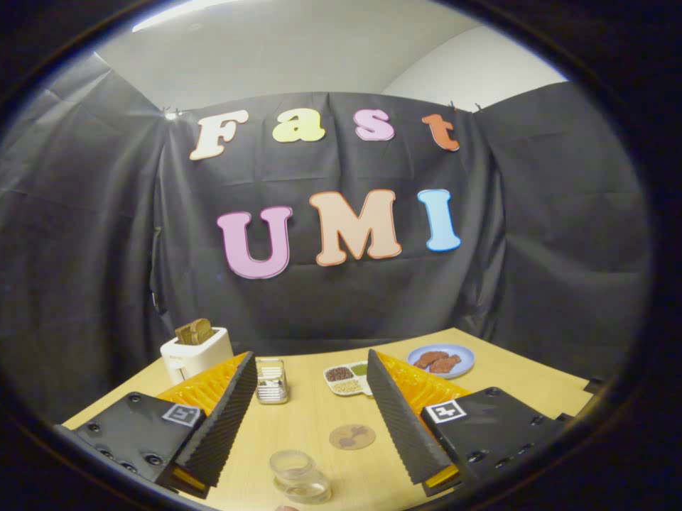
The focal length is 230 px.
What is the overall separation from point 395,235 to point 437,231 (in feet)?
0.671

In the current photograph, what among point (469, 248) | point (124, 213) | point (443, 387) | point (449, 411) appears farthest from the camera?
point (469, 248)

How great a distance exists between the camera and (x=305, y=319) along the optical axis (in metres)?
0.804

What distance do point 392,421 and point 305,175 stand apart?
2.911ft

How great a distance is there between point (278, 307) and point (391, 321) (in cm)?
43.4

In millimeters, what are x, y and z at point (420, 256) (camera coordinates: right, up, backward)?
(314, -3, -888)

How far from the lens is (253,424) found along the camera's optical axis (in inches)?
12.20

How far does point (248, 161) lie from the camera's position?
2.658 ft

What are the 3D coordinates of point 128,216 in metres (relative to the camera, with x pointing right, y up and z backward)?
(-0.849, 0.197, -0.639)

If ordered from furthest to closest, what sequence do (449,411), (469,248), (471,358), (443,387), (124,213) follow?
(469,248) → (124,213) → (471,358) → (443,387) → (449,411)

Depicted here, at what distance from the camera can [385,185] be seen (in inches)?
35.15

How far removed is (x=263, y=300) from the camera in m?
0.786

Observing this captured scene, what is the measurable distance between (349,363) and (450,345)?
30.4 centimetres

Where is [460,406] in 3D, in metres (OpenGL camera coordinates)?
(0.049, -0.066, -0.063)

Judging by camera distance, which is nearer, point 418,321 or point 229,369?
point 229,369

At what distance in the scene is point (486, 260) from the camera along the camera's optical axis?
986mm

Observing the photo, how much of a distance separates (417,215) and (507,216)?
0.603 meters

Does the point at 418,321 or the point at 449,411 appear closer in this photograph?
the point at 449,411

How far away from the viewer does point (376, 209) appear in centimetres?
86.5

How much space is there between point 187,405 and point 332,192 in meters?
0.848

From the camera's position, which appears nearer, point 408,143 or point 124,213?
point 124,213

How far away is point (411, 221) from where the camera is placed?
0.896m

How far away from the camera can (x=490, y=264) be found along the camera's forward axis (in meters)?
0.991
